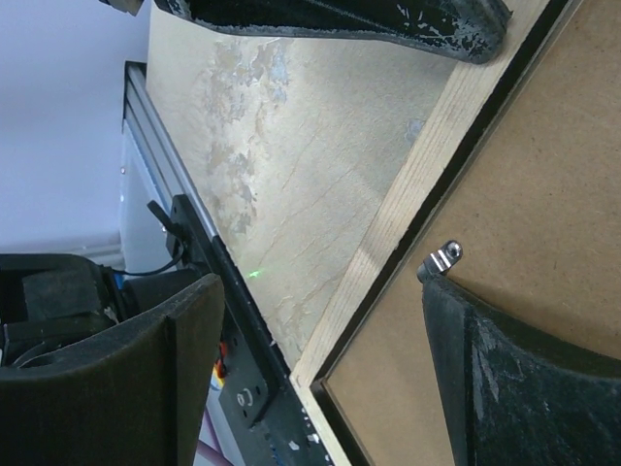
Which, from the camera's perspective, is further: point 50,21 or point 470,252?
point 50,21

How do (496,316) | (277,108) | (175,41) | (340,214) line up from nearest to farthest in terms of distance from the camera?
(496,316) < (340,214) < (277,108) < (175,41)

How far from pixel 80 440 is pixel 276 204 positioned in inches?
7.87

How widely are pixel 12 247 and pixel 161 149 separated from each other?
30.8 cm

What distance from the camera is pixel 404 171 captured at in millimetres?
142

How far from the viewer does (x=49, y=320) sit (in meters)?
0.248

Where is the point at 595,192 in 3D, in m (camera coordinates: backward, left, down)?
(-0.103, -0.072, -0.010)

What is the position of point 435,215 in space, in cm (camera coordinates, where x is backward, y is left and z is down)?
(-14.5, -4.4, -0.6)

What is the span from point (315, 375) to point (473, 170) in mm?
133

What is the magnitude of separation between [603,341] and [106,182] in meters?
0.591

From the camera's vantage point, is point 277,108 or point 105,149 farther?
point 105,149

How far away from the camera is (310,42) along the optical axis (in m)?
0.206

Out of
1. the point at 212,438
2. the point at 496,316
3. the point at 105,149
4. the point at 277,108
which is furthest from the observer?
the point at 105,149

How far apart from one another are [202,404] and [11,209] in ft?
1.768

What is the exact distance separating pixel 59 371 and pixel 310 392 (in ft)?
0.558

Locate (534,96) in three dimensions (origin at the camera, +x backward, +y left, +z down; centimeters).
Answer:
(-11.2, -6.1, -3.7)

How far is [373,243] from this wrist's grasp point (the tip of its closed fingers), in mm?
26

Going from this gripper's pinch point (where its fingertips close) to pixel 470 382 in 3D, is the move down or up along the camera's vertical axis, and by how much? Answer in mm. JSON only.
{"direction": "down", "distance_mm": 18}

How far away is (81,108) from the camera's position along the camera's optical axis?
48.7 cm

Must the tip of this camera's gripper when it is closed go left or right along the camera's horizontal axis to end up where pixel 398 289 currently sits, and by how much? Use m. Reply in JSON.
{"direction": "right", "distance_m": 0.030}

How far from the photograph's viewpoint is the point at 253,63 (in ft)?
0.834

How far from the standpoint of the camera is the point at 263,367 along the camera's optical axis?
0.290 meters

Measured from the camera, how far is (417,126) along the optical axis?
0.158m

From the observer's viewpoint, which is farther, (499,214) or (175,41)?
(175,41)

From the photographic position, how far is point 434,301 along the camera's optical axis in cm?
13.3

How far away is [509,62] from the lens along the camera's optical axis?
0.350 ft

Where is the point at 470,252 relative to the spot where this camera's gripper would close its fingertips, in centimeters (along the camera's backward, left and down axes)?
(1.3, -4.8, -1.1)
